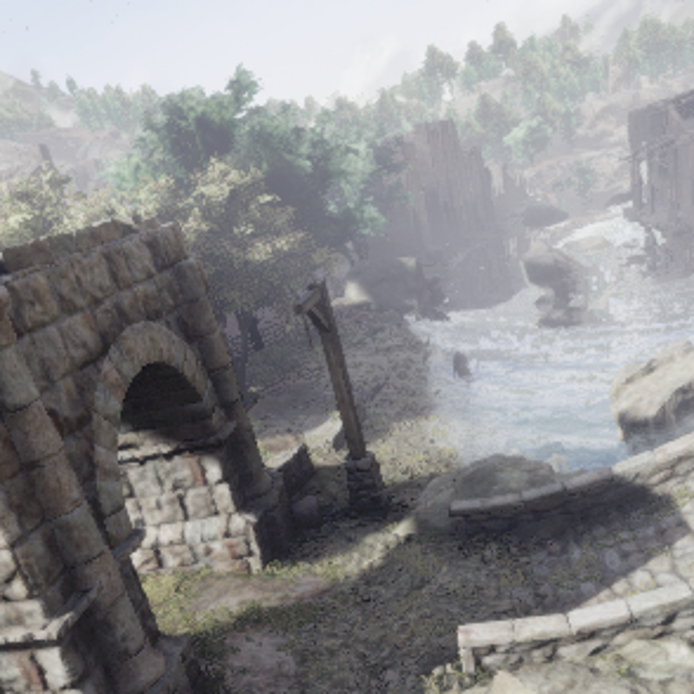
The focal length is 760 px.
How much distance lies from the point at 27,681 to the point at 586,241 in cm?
5944

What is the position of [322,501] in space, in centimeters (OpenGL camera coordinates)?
(-56, -345, -1624)

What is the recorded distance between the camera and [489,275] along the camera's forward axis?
66.0m

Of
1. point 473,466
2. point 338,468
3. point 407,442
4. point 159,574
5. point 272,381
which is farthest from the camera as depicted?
point 272,381

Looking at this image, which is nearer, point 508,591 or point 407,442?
point 508,591

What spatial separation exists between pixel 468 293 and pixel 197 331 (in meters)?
46.5

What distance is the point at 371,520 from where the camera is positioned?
15072 millimetres

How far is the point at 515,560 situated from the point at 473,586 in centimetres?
126

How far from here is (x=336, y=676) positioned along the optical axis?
10.0 meters

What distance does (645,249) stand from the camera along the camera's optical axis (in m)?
61.1

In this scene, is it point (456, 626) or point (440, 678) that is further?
point (456, 626)

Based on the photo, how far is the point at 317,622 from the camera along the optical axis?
11529 mm

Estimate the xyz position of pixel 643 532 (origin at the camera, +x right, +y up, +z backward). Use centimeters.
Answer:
(453, -290, -1155)

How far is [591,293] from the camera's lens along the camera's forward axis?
42.4 metres

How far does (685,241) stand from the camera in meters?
58.3

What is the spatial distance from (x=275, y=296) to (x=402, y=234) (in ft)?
163

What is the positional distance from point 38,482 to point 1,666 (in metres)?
2.22

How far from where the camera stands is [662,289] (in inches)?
1755

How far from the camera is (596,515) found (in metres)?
12.5

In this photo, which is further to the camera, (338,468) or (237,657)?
(338,468)

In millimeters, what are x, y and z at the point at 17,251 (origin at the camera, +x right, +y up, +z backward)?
(-3873, 1052, -9029)

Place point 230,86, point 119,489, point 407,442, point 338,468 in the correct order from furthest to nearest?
1. point 230,86
2. point 407,442
3. point 338,468
4. point 119,489

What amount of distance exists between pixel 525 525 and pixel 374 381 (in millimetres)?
16441
